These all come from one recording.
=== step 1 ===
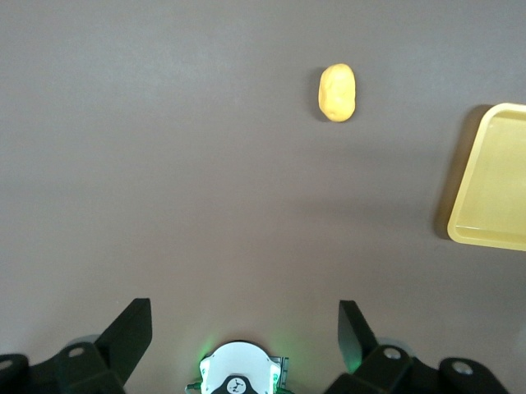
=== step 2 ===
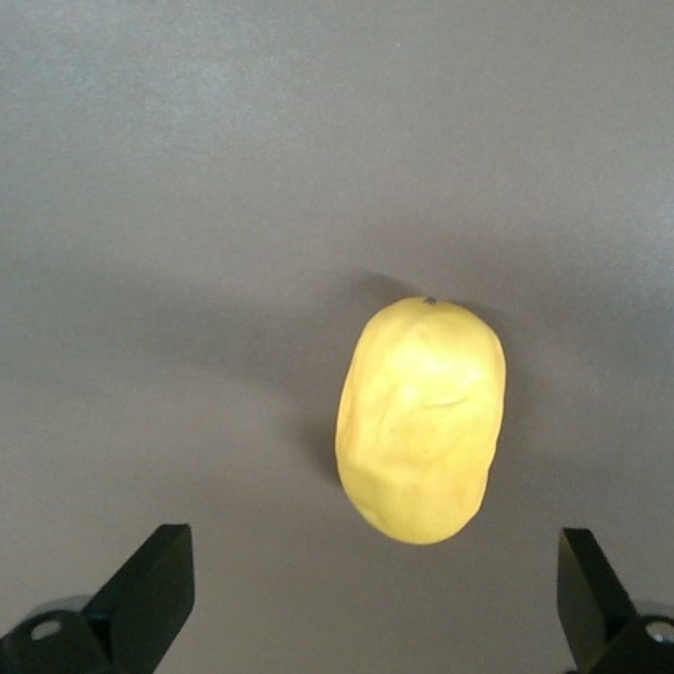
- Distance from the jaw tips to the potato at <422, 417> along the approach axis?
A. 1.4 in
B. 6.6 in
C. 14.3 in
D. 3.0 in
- A. 1.4 in
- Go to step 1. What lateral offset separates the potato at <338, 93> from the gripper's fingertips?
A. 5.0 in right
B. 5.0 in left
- A. 5.0 in right
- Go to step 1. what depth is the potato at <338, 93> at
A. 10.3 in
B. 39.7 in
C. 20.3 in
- C. 20.3 in
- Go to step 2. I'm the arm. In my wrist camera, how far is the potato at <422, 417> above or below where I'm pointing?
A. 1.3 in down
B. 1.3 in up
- B. 1.3 in up
